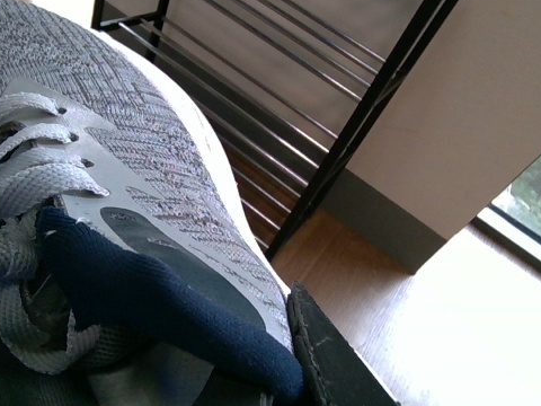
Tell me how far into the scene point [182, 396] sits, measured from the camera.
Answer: Roughly 3.3 in.
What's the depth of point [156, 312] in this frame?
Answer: Approximately 2.7 in.
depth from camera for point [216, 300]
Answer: Somewhere near 3.1 in.
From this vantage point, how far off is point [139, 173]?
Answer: Roughly 4.7 in from the viewpoint.
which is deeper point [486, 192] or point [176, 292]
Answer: I'd go with point [486, 192].
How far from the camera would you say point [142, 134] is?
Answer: The depth is 5.4 in.
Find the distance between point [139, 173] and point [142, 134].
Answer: I get 0.9 in.
